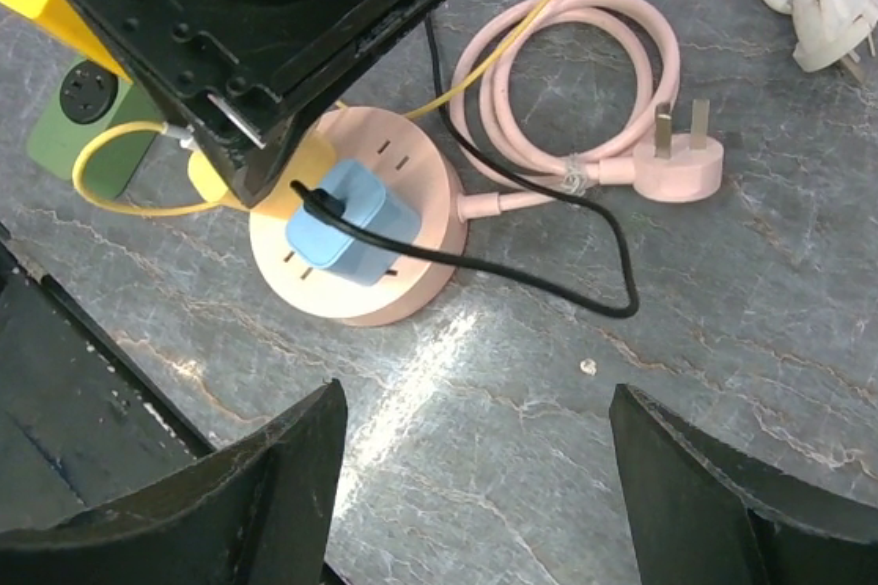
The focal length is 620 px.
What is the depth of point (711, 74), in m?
0.279
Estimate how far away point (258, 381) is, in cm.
31.2
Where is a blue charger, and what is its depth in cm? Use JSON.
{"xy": [375, 209], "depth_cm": 23.4}
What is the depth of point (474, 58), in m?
0.303
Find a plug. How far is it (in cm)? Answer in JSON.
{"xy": [675, 167], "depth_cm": 24.5}
